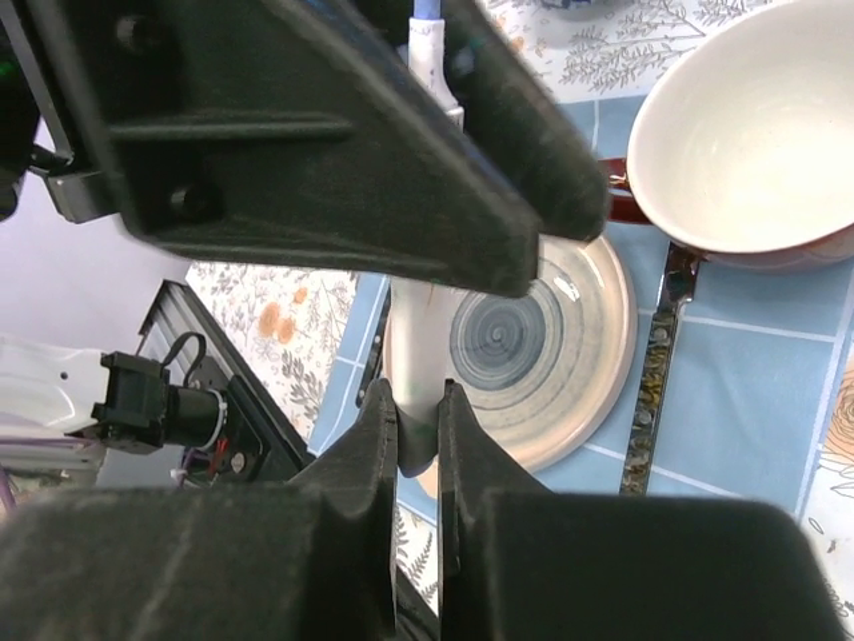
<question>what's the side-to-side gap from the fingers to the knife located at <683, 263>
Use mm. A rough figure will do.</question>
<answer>142 millimeters right</answer>
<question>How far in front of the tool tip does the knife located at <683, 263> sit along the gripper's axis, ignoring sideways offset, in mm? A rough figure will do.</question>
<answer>131 millimeters</answer>
